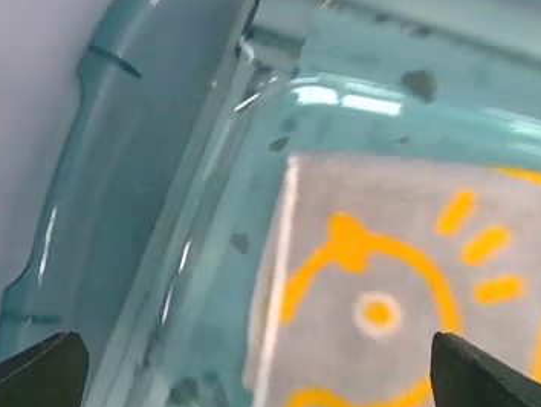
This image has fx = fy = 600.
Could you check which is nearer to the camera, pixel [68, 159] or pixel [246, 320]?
Pixel [68, 159].

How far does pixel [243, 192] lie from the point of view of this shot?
Roughly 29.3 cm.

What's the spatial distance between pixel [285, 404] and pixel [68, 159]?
Roughly 13.3 cm.

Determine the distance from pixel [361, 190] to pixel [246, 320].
Roughly 8.3 cm.

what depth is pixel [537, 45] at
Roughly 27.9 cm.

